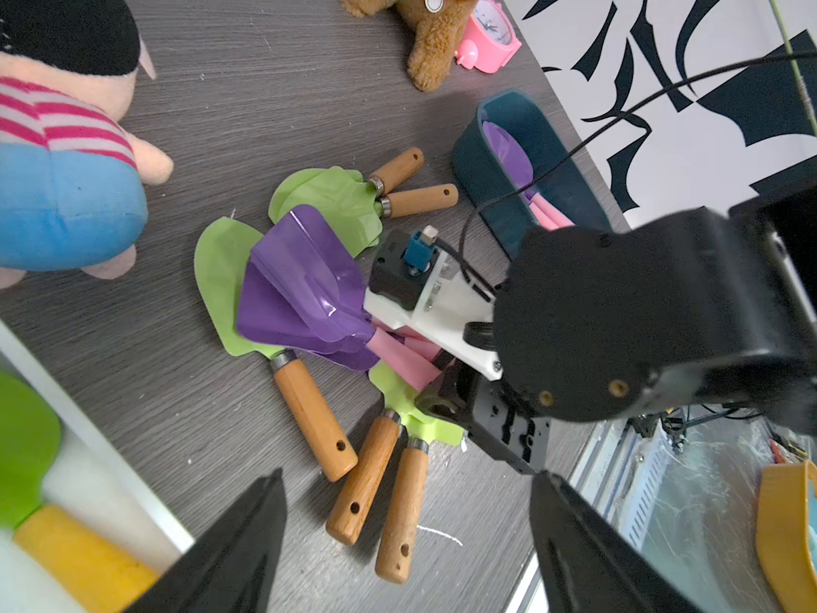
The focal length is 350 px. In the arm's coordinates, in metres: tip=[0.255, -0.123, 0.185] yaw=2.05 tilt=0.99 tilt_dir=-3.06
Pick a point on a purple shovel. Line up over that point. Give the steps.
Purple shovel: pixel (315, 316)
Where the gripper would land: (270, 474)
Offset right in the picture ≈ 0.005 m
Offset up in the picture ≈ 0.089 m
Picture right, in the arm's axes = (cos(yaw), sin(yaw)) = (cos(2.05), sin(2.05)) = (-0.461, 0.887)
Picture up, in the arm's axes = (-sin(yaw), cos(yaw)) = (-0.887, -0.461)
Move = offset right · picture right + offset up · picture up = 0.005 · (-0.461, 0.887) + 0.089 · (-0.887, -0.461) = (-0.081, -0.037) m
New position = tip + move = (0.255, -0.123) + (-0.081, -0.037) = (0.174, -0.160) m
Distance to move = √((-0.081)² + (-0.037)²) = 0.089 m
Lined up before moving (within 0.02 m)? 0.089 ≥ 0.02, so no
